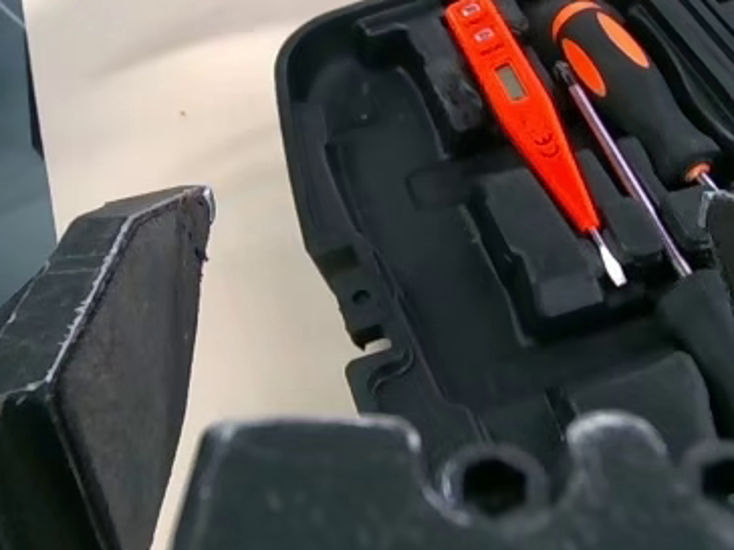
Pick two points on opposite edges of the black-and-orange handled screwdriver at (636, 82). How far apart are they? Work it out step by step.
True span ≈ 2.3 cm
Opposite edges: (604, 113), (655, 65)
Span in pixels = √((655 − 604)² + (113 − 65)²) = 70 px
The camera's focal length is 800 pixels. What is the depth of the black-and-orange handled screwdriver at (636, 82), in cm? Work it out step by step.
Distance = focal length × true span ÷ span in pixels = 800 × 2.3 ÷ 70 = 26.3 cm
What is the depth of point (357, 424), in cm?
5.4
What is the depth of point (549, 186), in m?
0.24
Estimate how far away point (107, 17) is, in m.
0.34
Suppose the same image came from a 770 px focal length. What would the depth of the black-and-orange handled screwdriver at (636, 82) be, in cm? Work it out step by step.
Distance = focal length × true span ÷ span in pixels = 770 × 2.3 ÷ 70 = 25.3 cm
